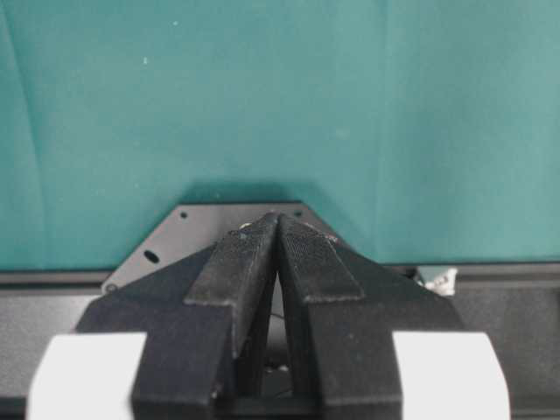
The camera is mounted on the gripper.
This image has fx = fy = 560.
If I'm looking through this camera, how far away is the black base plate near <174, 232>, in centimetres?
It's 39.6 centimetres away.
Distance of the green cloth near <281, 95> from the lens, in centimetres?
Maybe 37.9 centimetres.
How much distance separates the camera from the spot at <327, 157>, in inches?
The spot at <327, 157> sits about 15.5 inches away.
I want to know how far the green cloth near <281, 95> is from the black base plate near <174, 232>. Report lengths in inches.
4.8 inches
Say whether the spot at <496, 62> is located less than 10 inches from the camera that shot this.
nope
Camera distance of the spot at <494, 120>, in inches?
The depth is 15.2 inches.
